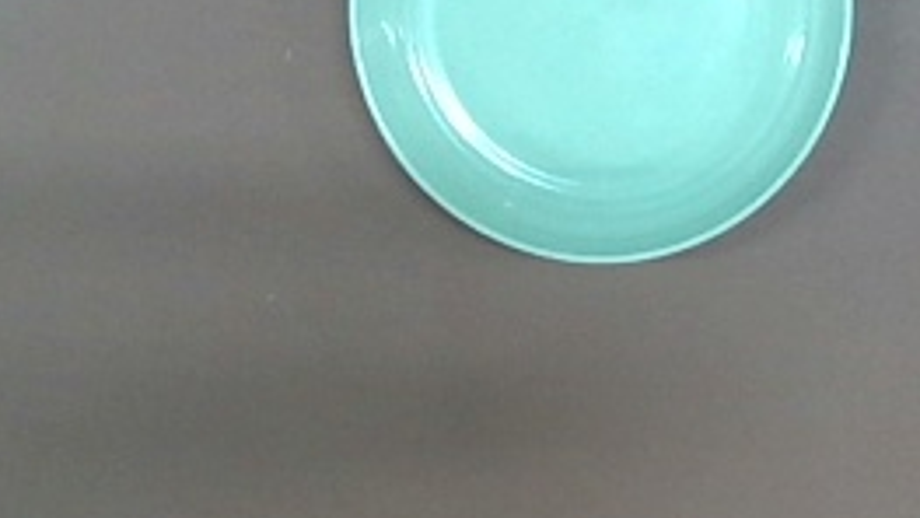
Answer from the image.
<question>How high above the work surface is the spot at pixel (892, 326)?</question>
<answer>0.0 centimetres.</answer>
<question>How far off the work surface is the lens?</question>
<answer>56.2 centimetres.</answer>
